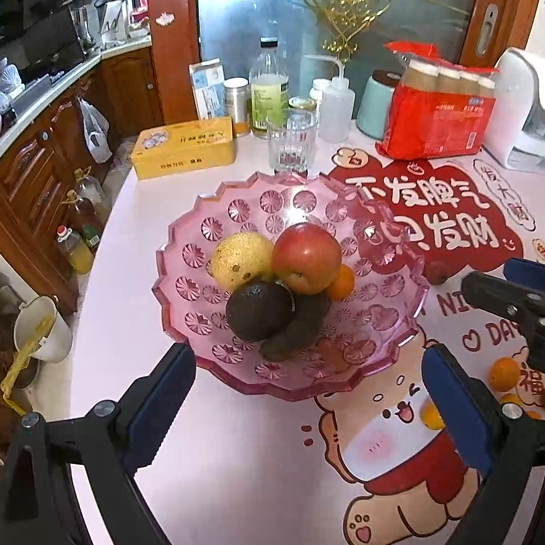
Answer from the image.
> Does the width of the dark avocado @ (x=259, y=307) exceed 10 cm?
no
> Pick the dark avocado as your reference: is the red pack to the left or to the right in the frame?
right
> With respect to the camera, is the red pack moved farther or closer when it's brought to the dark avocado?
closer
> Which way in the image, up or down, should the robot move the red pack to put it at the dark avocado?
down
